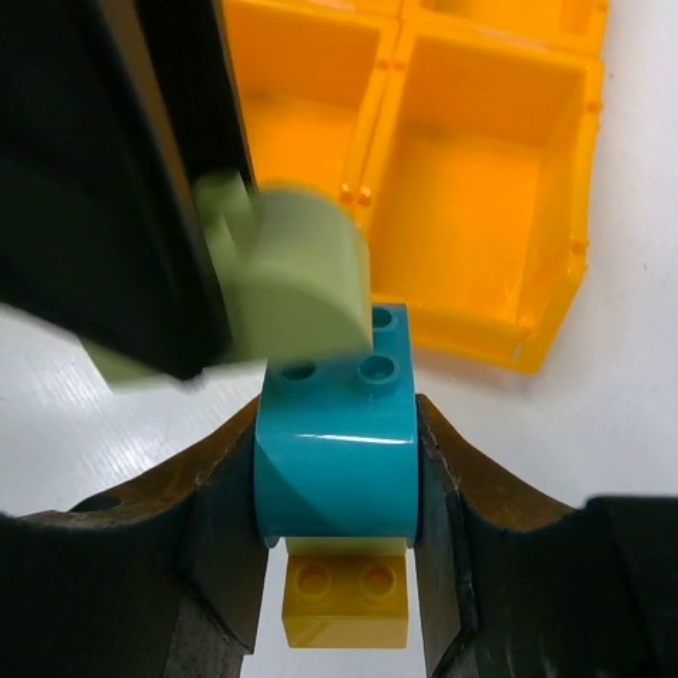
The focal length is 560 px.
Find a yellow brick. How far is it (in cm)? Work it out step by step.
Pixel: (346, 601)
Opposite edges: (284, 601), (407, 601)
Span in pixels = 407 − 284 = 123 px
Actual span ≈ 2.7 cm
Distance = focal length × actual span / span in pixels = 560 × 2.7 / 123 = 12.3 cm
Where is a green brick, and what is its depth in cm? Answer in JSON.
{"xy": [300, 276], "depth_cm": 8.1}
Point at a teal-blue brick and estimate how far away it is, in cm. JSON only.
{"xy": [334, 424], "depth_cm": 10.8}
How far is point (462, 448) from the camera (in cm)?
10.5
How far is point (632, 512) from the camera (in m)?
0.034
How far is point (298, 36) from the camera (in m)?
0.332
